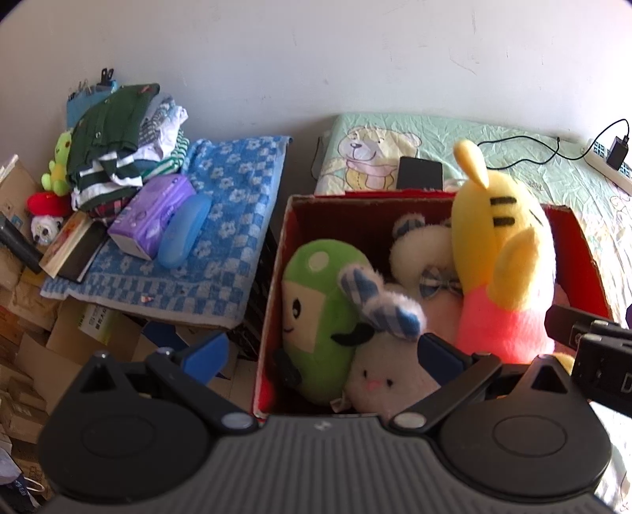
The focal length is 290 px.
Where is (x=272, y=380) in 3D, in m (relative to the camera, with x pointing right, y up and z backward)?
(-0.036, -0.078, -0.185)

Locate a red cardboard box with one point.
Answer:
(273, 293)

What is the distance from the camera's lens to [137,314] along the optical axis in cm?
39.0

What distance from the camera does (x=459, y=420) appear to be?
0.056 meters

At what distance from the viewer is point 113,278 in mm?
428

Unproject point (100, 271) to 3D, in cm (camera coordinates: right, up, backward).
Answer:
(-43.2, -1.6, -44.2)

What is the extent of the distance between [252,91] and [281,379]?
0.613 metres

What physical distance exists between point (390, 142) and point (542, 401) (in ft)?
1.677

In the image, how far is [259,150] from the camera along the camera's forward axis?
0.550 m

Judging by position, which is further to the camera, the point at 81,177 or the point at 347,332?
the point at 81,177

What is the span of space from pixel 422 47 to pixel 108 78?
77.8cm

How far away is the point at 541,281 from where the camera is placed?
13.3 centimetres

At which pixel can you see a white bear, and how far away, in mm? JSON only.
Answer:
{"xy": [415, 253], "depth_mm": 231}

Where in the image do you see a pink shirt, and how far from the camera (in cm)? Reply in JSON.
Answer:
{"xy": [486, 329], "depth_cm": 14.5}

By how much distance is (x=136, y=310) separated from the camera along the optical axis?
0.387m

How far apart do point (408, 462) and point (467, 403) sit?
0.103ft

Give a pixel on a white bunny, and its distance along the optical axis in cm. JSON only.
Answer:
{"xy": [387, 376], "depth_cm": 17.0}

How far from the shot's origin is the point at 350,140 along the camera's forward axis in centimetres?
50.9

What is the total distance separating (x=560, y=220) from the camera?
8.77 inches

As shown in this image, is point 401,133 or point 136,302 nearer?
point 136,302

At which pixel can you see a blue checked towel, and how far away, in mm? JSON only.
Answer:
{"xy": [229, 222], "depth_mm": 450}

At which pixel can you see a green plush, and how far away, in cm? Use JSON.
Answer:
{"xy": [316, 312], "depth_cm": 18.9}
